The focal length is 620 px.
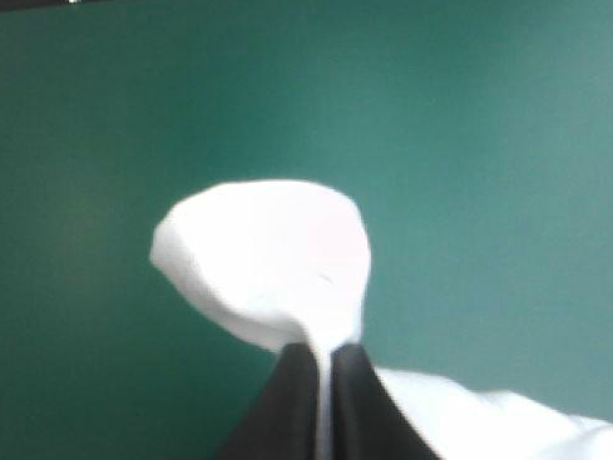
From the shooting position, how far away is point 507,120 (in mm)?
294

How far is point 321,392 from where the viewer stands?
0.10 metres

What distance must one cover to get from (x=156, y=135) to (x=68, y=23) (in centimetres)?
8.3

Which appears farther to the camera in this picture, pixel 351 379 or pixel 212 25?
pixel 212 25

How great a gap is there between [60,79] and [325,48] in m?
0.13

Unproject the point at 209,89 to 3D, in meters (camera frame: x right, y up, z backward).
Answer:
(-0.048, 0.070, -0.308)

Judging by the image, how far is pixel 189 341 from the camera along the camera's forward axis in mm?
277

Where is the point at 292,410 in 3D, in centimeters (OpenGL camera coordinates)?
(-0.2, -2.6, -9.0)

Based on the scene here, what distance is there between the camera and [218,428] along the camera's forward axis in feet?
0.85

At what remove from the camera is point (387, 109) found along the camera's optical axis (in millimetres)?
301

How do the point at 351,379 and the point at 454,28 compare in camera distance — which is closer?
the point at 351,379

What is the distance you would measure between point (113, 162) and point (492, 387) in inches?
8.07

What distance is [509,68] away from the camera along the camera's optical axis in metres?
0.30

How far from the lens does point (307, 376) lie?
0.330 feet

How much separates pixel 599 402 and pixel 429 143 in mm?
134

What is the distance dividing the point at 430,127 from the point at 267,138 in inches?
3.10

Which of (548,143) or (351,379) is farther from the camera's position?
(548,143)

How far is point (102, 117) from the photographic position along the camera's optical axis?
30.9 centimetres

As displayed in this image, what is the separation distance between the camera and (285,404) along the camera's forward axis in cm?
9.2

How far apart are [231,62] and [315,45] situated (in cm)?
4.3

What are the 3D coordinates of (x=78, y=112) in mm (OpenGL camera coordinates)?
(-112, 58, -310)
